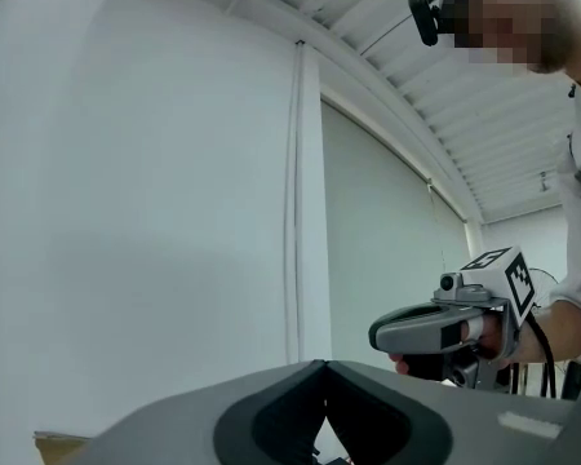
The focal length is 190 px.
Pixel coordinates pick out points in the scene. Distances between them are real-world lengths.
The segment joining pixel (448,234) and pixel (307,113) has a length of 232.8 cm.
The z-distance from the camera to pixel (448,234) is 199.6 cm.
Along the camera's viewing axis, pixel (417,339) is 11.9 cm out.
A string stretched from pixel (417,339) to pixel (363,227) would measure 97.6 cm.
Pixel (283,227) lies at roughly 55.3 cm from the camera.
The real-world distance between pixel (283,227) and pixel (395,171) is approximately 143.3 cm.
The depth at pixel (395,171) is 152.8 cm.
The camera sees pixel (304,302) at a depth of 46.8 cm.
